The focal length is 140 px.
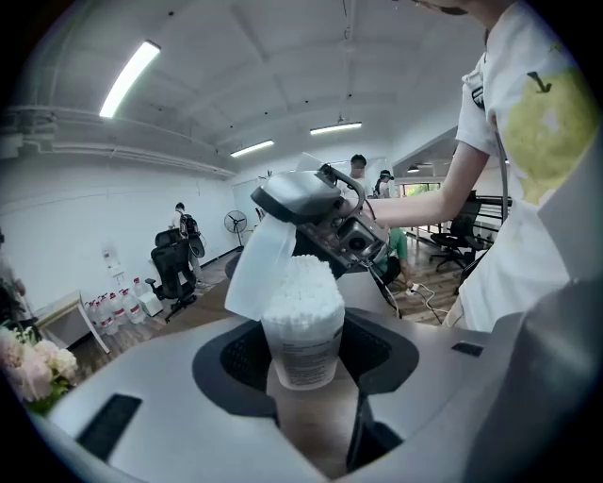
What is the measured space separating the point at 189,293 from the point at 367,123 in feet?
18.207

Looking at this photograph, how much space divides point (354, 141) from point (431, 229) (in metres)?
3.191

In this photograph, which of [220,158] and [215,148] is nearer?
[215,148]

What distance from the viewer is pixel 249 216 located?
15.008 ft

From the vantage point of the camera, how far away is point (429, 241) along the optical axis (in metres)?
2.385

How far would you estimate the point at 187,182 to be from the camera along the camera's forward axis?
9.507 feet

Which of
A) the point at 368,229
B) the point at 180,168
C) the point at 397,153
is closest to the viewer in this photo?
the point at 368,229

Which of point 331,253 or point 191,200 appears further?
point 191,200

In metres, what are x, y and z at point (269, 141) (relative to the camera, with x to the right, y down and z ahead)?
(-0.766, -2.311, 2.896)

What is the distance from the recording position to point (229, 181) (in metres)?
4.479

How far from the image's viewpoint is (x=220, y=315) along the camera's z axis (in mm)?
449

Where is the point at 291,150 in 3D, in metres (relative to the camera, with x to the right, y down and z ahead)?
(-0.341, -2.734, 3.930)

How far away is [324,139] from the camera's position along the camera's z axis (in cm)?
368.1

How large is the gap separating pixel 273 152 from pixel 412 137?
12.561 feet

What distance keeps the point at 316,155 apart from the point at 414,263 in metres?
3.753

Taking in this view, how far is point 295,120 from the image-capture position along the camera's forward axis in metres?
3.154

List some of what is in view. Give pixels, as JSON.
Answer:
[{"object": "translucent white lid", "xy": [257, 269]}, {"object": "pale printed label", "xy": [302, 363]}]

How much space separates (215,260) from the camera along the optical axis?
3.689 metres
